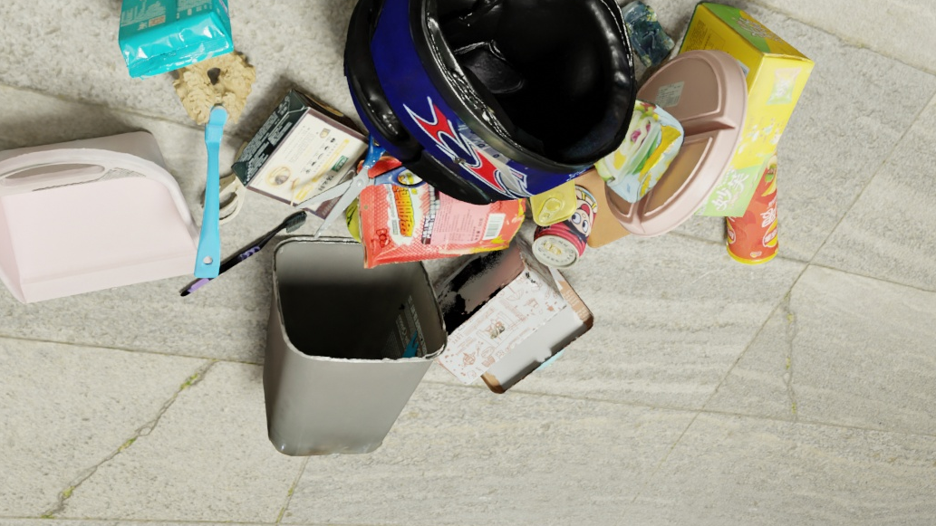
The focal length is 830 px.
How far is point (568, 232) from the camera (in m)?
1.026
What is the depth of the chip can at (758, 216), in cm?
114.3
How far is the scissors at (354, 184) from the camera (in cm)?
91.3
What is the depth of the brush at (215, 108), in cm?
86.4
